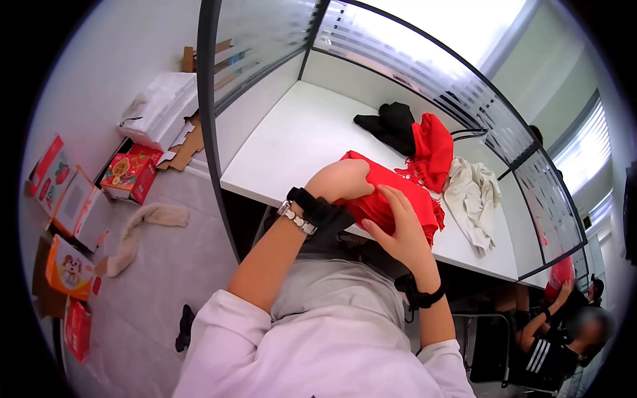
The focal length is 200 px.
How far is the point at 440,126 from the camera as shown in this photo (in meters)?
0.514

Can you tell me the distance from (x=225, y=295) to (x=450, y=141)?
0.674 metres

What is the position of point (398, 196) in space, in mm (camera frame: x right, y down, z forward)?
(120, -30, 343)

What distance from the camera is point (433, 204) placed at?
46.8 cm

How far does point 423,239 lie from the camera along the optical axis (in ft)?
1.054

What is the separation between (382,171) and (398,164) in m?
0.118

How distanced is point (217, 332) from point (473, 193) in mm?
787

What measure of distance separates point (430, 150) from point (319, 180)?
422 mm

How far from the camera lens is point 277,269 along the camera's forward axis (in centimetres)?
26.2

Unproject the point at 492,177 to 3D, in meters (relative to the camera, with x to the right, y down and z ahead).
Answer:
(0.626, -0.138, 0.591)

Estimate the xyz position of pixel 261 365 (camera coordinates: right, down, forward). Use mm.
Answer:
(-72, 160, 160)

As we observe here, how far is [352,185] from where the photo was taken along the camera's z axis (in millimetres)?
281

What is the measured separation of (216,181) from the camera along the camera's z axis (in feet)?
1.090

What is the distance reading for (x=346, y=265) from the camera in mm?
425

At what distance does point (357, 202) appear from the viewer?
363 mm

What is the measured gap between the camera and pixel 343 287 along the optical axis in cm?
37.1
